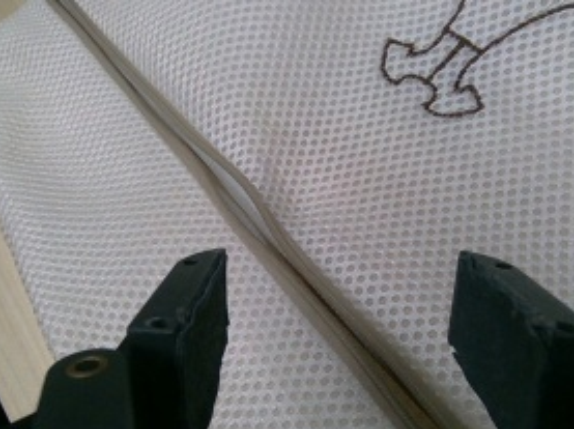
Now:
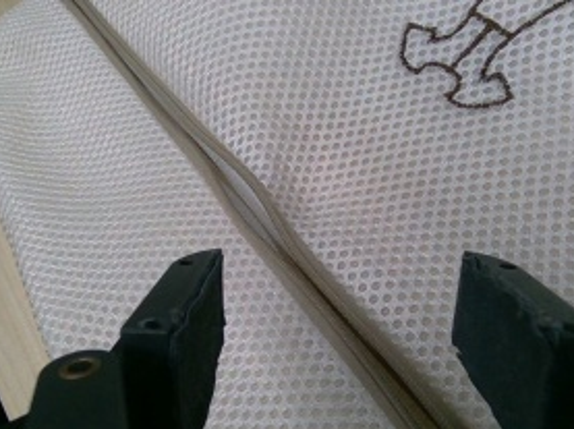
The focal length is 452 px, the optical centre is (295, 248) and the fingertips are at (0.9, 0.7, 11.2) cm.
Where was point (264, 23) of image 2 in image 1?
[254, 37]
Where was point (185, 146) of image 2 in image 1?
[179, 150]
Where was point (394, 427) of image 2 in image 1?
[391, 422]
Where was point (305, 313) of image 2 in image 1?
[303, 314]
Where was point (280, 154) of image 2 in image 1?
[270, 158]
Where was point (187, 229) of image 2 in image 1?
[183, 228]
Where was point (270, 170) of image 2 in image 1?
[261, 173]
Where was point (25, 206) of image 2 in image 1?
[23, 207]
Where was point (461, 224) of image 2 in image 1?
[437, 223]
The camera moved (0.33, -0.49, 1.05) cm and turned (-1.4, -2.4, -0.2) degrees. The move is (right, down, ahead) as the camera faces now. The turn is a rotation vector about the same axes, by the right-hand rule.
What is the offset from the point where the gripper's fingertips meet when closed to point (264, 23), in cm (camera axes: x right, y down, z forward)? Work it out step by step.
Match in image 1: (254, 37)
Lens distortion: small
With the camera's turn undone = (254, 37) rotated by (1.4, 2.4, 0.2) degrees = (273, 24)
Disparity in x = 273 - 264 = 9 px, too small to triangulate
Estimated depth ≈ 17.9 cm
Right of the camera = (x - centre x) × depth / focal length = (264 - 295) × 17.9 / 452 = -1.2 cm
Down from the camera = (y - centre y) × depth / focal length = (23 - 248) × 17.9 / 452 = -8.9 cm
From the fingertips = (right, down, depth) - fingertips = (-1.2, -8.9, 17.9) - (0.9, 0.7, 11.2) = (-2.1, -9.6, 6.7) cm
Is that point where the fingertips would close? no
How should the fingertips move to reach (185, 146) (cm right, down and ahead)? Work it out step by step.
Match in image 1: (179, 150)
Lens distortion: small
With the camera's turn undone = (179, 150) rotated by (1.4, 2.4, 0.2) degrees = (199, 139)
Disparity in x = 199 - 185 = 14 px
Pixels from centre = 199 - 295 = -96 px
Depth = (focal length × move right - pixels from centre × move ahead) / disparity = (452 × 0.33 - (-96) × 1.05) / 14 = (149.16 - (-100.8)) / 14 = 249.96 / 14 = 17.9 cm
Right of the camera = (x - centre x) × depth / focal length = (185 - 295) × 17.9 / 452 = -4.4 cm
Down from the camera = (y - centre y) × depth / focal length = (146 - 248) × 17.9 / 452 = -4.0 cm
From the fingertips = (right, down, depth) - fingertips = (-4.4, -4.0, 17.9) - (0.9, 0.7, 11.2) = (-5.3, -4.7, 6.7) cm
Is that point where the fingertips would close? no
